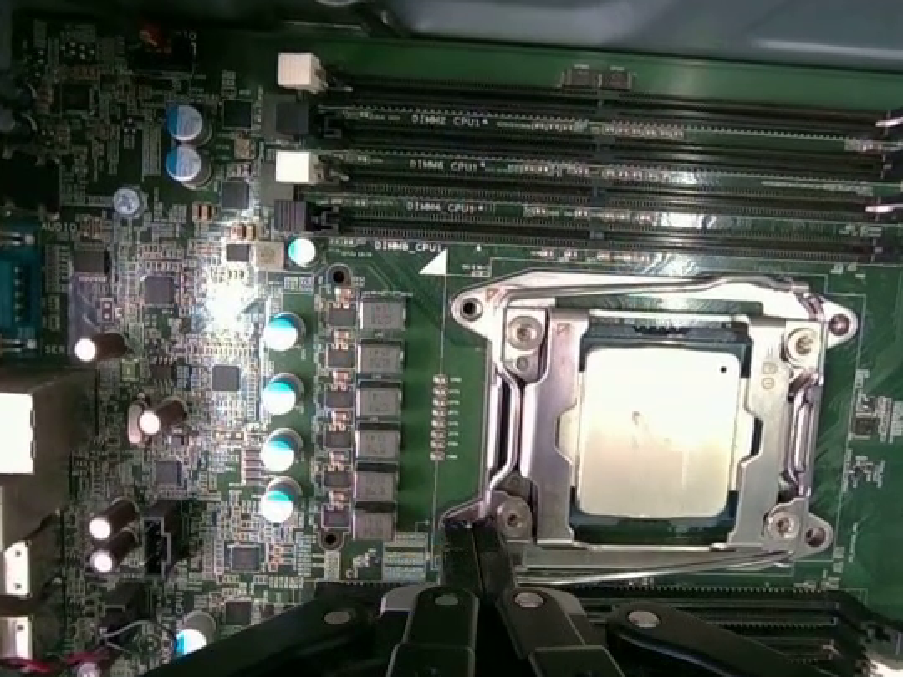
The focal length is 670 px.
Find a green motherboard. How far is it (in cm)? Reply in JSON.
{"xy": [159, 251], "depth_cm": 16.0}
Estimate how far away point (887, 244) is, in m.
0.16
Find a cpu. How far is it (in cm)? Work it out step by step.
Location: (654, 430)
Edges: (650, 517), (662, 348)
Size in pixels = sqrt((662 - 650)^2 + (517 - 348)^2) = 169 px
Actual size: about 4.3 cm
Distance = focal length * actual size / size in pixels = 670 * 4.3 / 169 = 17.0 cm
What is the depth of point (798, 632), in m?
0.17
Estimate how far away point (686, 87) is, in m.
0.16
